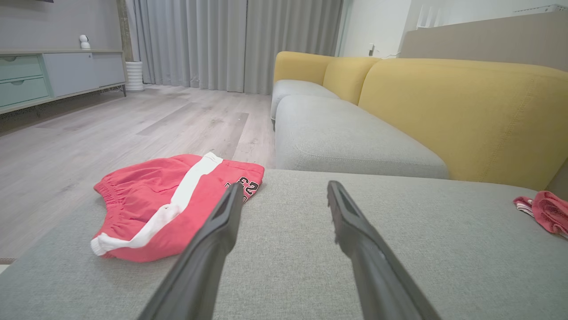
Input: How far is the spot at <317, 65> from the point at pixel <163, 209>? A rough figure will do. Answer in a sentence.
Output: The 3D distance between the spot at <317, 65> and the point at pixel <163, 209> comes to 112 inches.
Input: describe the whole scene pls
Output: Two dark gripper fingers reach over a grey upholstered seat, with a red garment with a white stripe on the left and a piece of red fabric at the right edge. Behind it the sofa continues with yellow backrests. A low cabinet stands on the wood floor at the left, and grey curtains hang at the back of the room.
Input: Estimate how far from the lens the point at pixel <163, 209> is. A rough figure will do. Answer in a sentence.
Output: The z-distance from the camera to the point at pixel <163, 209> is 11 inches.
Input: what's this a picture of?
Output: A gripper's view over a grey sofa seat in a living room, with a red and white garment lying on it.
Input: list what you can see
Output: A red and white garment, another bit of red fabric, a grey and yellow sofa, a low cabinet, grey curtains, a wood floor and two gripper fingers.
